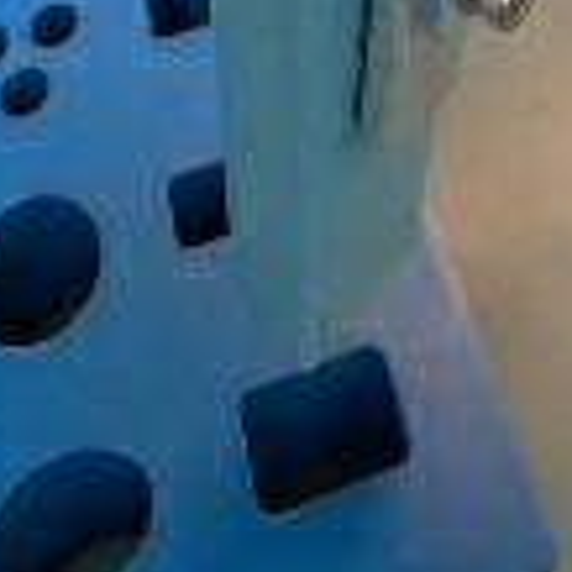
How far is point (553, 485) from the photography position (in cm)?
26.8

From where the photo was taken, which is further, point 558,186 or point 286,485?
point 558,186

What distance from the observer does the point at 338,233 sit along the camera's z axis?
16.6 cm

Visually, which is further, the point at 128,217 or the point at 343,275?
the point at 128,217

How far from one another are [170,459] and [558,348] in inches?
5.58

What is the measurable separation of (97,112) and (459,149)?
0.142 metres

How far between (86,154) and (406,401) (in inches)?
4.84

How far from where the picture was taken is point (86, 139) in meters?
0.276

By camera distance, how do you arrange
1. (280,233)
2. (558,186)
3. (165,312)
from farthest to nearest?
(558,186), (165,312), (280,233)

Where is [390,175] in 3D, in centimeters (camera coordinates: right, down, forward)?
(2.2, -1.7, 17.0)

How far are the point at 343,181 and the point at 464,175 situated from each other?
0.582ft

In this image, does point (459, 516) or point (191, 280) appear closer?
point (459, 516)

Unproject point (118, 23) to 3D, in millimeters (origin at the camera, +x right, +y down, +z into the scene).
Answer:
(-62, -73, 298)

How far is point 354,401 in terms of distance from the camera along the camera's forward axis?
25.4 centimetres

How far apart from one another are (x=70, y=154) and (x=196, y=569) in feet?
0.382

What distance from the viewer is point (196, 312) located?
9.65 inches

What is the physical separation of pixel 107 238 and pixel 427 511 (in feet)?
0.379

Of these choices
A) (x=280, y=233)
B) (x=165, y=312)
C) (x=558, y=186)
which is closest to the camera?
(x=280, y=233)

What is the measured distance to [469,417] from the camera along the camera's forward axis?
0.226 metres

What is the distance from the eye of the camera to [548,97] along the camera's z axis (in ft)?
1.099

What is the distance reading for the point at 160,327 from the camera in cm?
24.4

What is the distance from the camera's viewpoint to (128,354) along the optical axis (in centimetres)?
24.1

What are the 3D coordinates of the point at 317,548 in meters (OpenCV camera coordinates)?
(0.008, 0.050, 0.215)
